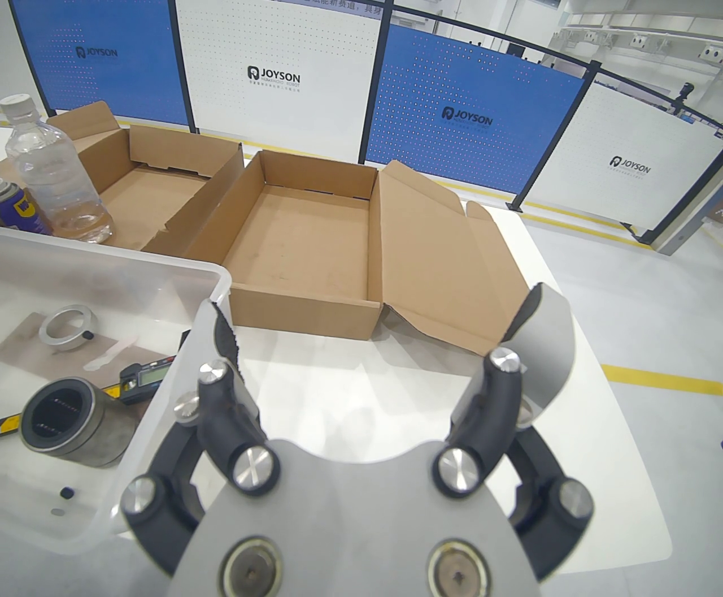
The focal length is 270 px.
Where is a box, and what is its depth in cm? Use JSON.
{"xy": [317, 243], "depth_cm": 42.1}
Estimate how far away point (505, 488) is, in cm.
23.8
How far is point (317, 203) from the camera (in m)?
0.493
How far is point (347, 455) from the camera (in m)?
0.239
